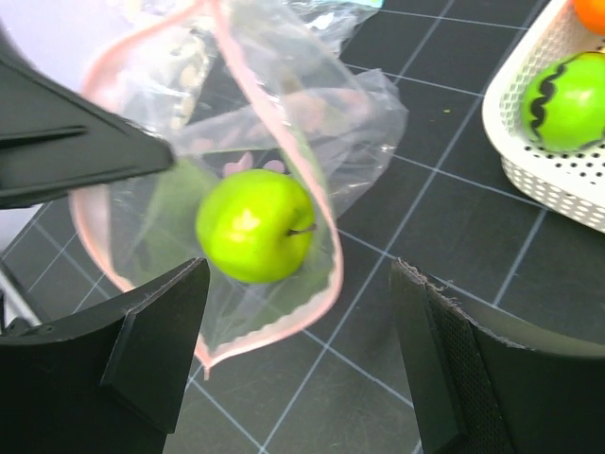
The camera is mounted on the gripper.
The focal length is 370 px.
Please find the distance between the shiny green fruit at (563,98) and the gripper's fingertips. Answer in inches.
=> About 11.3 inches.
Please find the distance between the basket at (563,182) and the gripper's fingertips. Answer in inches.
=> About 8.8 inches.
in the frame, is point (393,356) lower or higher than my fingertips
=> Lower.
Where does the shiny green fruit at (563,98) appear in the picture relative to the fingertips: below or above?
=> Above.
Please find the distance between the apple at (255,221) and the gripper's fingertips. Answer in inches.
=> About 3.4 inches.
